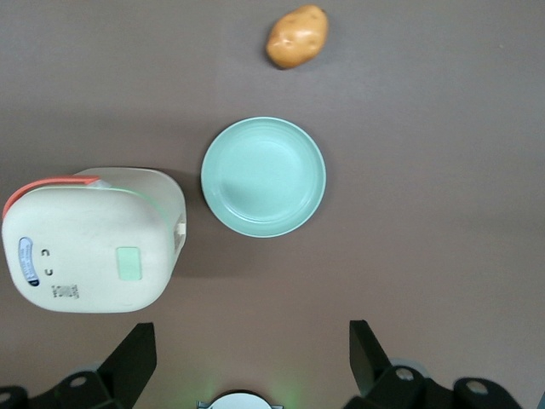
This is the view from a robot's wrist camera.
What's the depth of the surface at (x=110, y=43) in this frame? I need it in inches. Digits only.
18.8
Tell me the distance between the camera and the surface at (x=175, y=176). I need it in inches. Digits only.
21.4
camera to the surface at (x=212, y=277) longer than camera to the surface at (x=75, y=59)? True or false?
True.
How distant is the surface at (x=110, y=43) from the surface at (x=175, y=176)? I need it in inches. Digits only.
8.5
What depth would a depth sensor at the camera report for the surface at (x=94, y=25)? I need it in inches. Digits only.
18.4
